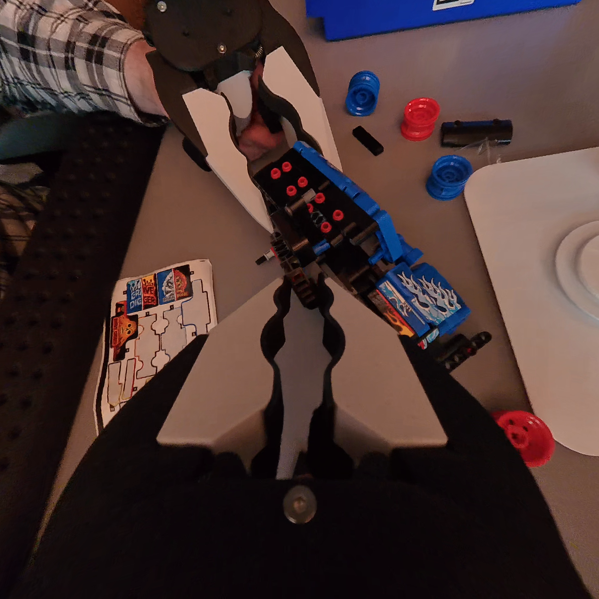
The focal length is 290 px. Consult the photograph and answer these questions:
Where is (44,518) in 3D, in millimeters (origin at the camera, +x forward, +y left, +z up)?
(212, 189, -163)

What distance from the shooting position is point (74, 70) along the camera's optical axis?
0.933 feet

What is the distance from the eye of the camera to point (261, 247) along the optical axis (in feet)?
0.862

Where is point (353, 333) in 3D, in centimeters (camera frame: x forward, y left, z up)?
(9.4, -1.8, -1.1)

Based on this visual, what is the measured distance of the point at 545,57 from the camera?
0.283 meters

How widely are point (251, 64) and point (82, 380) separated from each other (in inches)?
10.90

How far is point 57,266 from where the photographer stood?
0.874ft

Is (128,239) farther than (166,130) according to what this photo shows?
No

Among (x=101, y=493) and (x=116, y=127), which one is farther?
(x=116, y=127)

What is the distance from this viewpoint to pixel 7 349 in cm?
24.4

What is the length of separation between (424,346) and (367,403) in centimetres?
10.2

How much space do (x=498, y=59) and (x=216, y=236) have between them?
336 mm

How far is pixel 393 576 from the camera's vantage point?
4.0cm

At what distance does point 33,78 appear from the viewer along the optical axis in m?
0.303

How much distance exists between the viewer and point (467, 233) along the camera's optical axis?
0.771 feet

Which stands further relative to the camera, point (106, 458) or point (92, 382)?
point (92, 382)

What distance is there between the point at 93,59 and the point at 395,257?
0.334 meters
